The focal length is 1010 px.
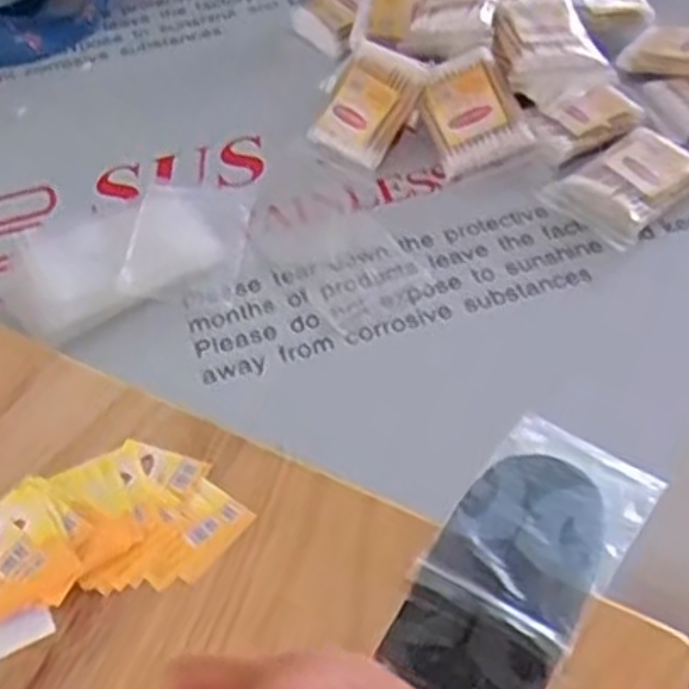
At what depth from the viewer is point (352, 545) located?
42.0cm

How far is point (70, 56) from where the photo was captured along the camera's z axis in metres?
0.734

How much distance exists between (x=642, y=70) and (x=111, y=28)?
391mm

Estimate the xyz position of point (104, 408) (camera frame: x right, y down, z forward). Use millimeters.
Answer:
(-111, 29, 468)

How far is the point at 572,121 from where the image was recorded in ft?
2.097

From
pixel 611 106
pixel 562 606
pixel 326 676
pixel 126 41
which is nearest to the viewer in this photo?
pixel 326 676

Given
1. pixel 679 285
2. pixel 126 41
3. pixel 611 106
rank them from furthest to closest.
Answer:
pixel 126 41, pixel 611 106, pixel 679 285

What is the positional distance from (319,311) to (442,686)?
0.248m

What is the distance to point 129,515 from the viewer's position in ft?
1.393

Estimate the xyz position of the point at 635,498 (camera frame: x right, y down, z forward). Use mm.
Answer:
(122, 64, 426)

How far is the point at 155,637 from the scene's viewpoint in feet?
1.297

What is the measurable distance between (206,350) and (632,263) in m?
0.251

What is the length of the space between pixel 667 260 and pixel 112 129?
39.3 centimetres

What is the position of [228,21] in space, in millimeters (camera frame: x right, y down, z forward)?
(-89, -246, 756)

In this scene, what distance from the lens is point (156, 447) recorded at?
0.454 m

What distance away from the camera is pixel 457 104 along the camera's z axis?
0.635m

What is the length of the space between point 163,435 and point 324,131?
0.265m

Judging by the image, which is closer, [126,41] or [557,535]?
[557,535]

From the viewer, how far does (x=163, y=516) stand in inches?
16.83

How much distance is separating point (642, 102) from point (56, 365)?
0.409m

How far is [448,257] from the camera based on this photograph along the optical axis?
59.5 cm

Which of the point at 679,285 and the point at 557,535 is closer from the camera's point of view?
the point at 557,535
